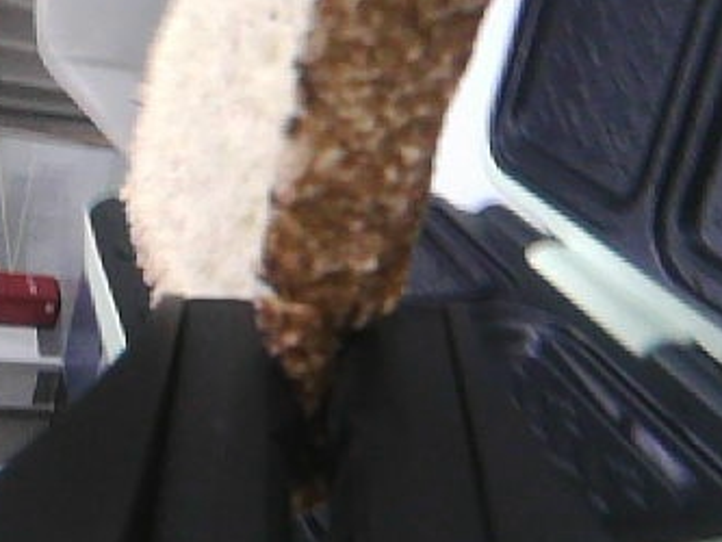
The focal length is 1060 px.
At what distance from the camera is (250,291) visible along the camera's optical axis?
0.391 feet

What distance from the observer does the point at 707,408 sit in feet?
1.104

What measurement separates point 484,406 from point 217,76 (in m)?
0.077

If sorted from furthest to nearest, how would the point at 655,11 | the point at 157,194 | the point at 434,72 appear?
1. the point at 655,11
2. the point at 157,194
3. the point at 434,72

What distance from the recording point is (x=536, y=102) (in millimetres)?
471

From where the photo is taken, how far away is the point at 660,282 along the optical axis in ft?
1.272

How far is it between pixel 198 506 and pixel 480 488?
2.2 cm

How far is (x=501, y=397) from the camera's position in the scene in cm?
9.8

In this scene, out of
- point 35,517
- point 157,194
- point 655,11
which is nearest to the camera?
point 35,517

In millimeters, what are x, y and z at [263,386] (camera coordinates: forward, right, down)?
(100, -9, 11)

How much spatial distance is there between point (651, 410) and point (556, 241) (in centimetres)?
12.2

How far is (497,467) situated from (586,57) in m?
0.377

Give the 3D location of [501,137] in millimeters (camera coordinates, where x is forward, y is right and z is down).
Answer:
(490, 65, -61)

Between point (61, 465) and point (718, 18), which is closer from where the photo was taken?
point (61, 465)

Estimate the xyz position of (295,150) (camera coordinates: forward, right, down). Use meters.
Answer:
(0.100, -0.006, -0.011)

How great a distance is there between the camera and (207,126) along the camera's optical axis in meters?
0.155

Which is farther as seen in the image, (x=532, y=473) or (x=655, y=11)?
(x=655, y=11)

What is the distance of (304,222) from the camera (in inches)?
4.00

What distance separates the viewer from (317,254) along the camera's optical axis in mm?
103

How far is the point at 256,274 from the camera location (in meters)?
0.107

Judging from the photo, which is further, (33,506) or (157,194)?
(157,194)

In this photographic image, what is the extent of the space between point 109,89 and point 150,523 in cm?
146.8

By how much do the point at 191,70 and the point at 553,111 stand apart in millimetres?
313
